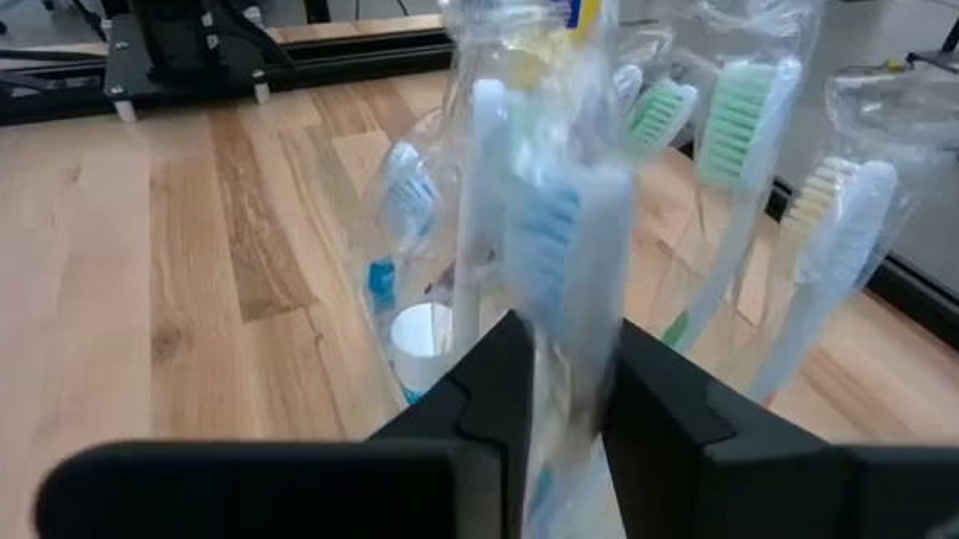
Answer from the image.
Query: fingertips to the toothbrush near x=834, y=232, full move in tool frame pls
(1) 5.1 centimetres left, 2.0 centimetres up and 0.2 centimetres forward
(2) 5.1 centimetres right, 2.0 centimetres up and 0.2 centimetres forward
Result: 2
